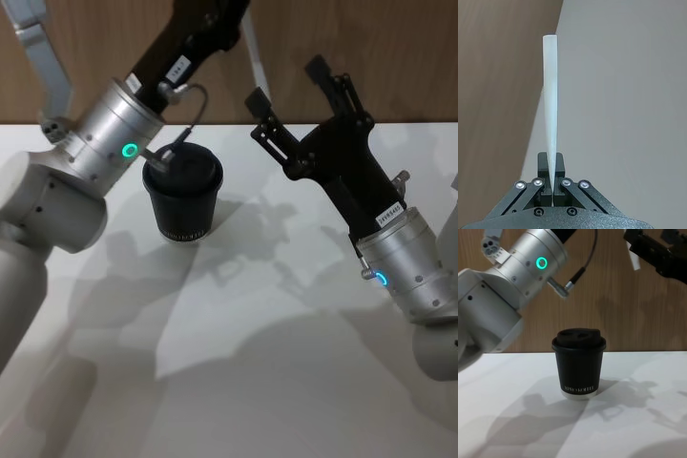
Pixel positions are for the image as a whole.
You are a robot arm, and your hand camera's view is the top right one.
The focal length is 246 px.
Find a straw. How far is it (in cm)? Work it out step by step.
Location: (551, 100)
Opposite edges: (549, 35), (553, 187)
Apparent span = √((553 − 549)² + (187 − 35)²) = 152 px
Actual span ≈ 9.7 cm
Depth = focal length × actual span ÷ apparent span = 246 × 9.7 ÷ 152 = 15.7 cm
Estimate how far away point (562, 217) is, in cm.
12.2
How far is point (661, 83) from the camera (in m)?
0.524
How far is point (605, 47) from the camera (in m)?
0.620
